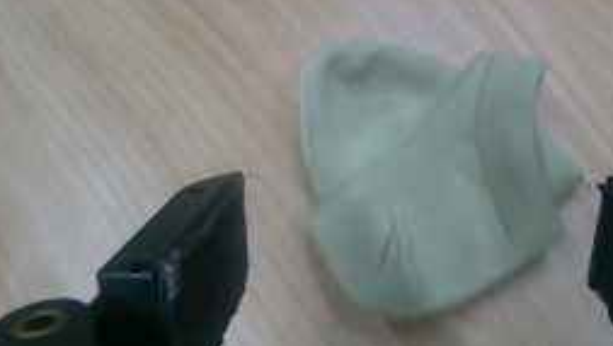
What is the distance between the camera and the spot at (59, 248)? Use metres. Round it. Reply in plain English.
Answer: The distance from the camera to the spot at (59, 248) is 0.19 m.
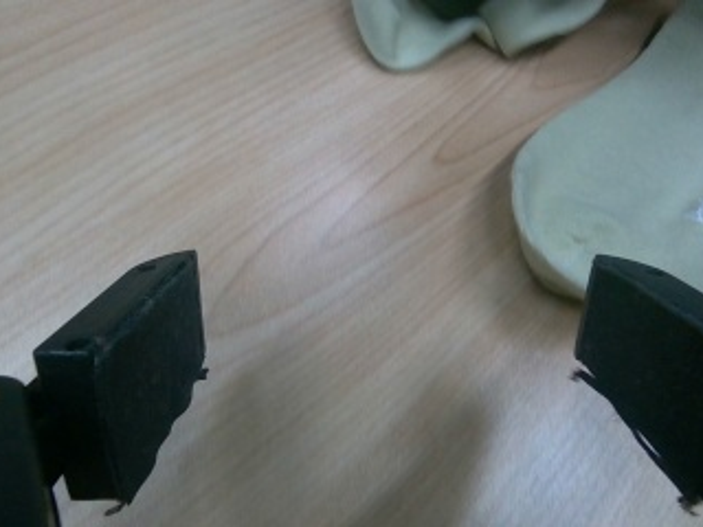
What is the distance between the camera and the spot at (53, 102)? Use metres. Round it. Reply in plain English.
Answer: The distance from the camera to the spot at (53, 102) is 0.15 m.
